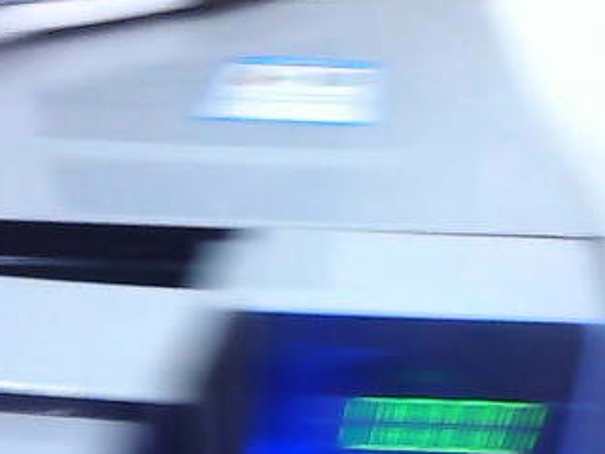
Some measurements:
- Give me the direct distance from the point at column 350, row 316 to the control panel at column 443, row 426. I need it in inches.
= 1.3
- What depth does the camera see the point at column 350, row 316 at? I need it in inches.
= 6.6
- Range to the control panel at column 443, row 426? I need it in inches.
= 6.9
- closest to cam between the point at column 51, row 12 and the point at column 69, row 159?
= point at column 69, row 159
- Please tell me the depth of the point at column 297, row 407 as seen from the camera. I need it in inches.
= 7.0
